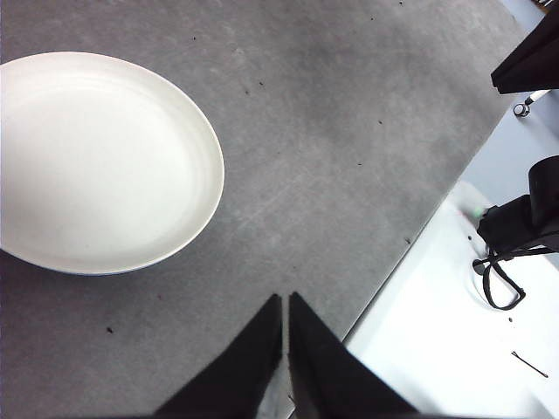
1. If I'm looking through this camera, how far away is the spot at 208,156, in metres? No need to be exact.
0.35 m from the camera.
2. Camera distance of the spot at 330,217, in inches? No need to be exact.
About 17 in.
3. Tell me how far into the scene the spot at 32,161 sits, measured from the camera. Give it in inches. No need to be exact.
It's 12 in away.
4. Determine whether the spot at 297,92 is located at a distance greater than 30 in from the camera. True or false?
False.
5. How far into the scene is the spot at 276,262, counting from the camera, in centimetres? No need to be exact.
I'd say 38 cm.
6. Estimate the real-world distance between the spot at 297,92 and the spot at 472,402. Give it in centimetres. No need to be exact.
39 cm
